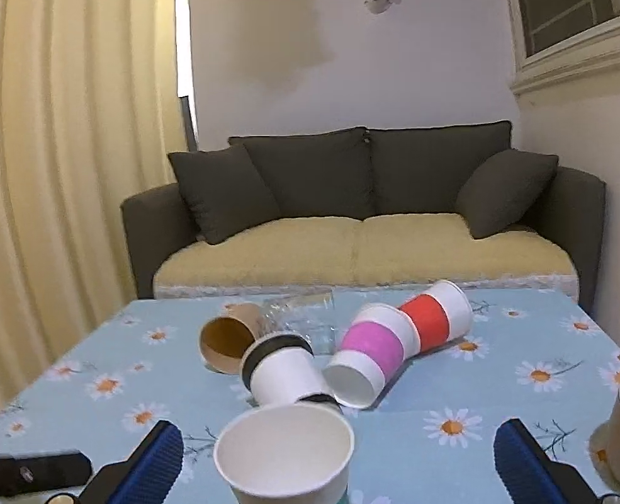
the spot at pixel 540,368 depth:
0.35 meters.
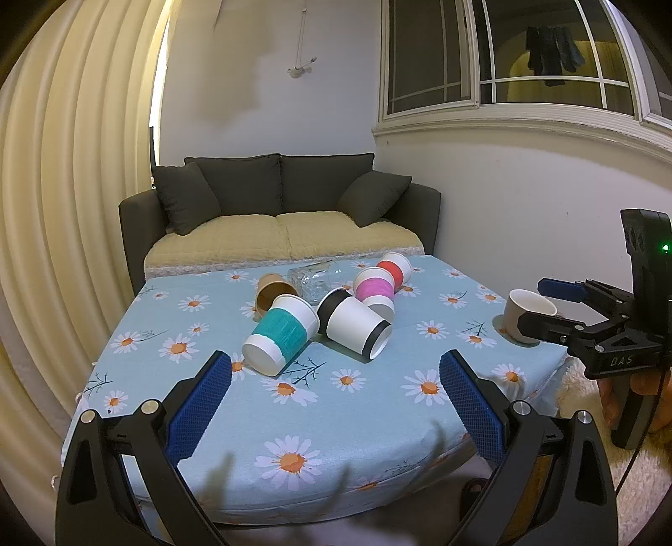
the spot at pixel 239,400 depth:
0.26 meters.
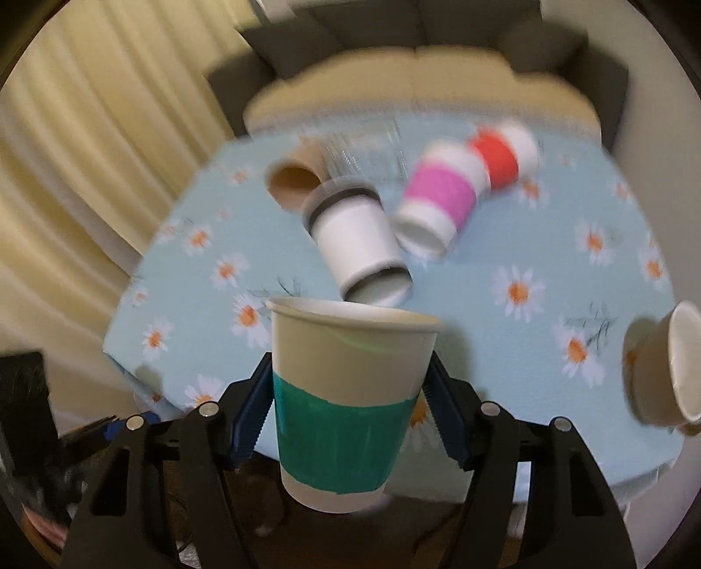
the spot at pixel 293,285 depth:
0.26 meters.
